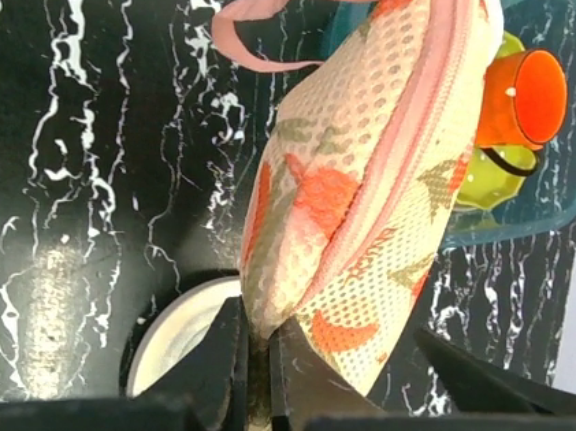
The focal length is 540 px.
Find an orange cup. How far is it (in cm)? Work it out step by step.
Position in the image: (526, 86)
Opposite edges: (520, 144), (525, 50)
Size in pixels = √((525 − 520)² + (144 − 50)²) = 94 px
Actual size ≈ 8.6 cm
Depth = focal length × actual size ÷ size in pixels = 540 × 8.6 ÷ 94 = 49.4 cm
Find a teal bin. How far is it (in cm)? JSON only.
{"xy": [547, 15], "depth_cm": 58.5}
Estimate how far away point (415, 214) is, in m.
0.150
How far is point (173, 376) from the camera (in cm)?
8.9
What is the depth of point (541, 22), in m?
0.600
